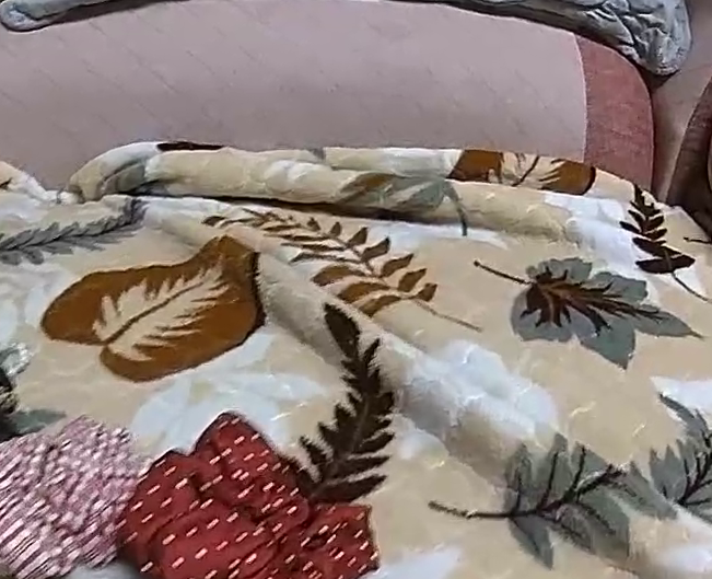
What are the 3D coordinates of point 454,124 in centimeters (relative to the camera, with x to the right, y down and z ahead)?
(9.3, -15.4, 60.3)

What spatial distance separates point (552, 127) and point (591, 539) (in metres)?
0.45

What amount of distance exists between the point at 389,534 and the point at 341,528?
3.6 cm

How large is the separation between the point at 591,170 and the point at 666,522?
1.434ft

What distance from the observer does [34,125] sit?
552 mm

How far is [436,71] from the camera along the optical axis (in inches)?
23.56

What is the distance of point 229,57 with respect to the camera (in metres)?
0.57

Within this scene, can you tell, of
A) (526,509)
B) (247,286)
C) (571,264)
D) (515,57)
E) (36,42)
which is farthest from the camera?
(515,57)

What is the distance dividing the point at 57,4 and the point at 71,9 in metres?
0.01

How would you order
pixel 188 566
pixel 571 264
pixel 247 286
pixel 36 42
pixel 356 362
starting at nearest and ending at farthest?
pixel 188 566
pixel 356 362
pixel 247 286
pixel 571 264
pixel 36 42

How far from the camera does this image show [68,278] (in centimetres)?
40.7

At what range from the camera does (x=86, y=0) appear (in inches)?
20.97

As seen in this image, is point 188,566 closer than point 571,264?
Yes

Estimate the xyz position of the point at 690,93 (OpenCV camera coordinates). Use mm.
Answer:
(356, -224, 631)

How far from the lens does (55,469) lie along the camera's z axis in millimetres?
219

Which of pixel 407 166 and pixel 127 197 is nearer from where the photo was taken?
pixel 127 197

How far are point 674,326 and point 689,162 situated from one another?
11.64 inches

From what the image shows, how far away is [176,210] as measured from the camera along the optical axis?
48.1cm

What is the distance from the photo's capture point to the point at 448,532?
0.27m

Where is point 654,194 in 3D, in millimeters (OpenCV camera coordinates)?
(323, -118, 676)

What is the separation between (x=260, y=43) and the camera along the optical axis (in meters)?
0.57

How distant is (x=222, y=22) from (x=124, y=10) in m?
0.09

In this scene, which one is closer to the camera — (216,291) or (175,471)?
(175,471)
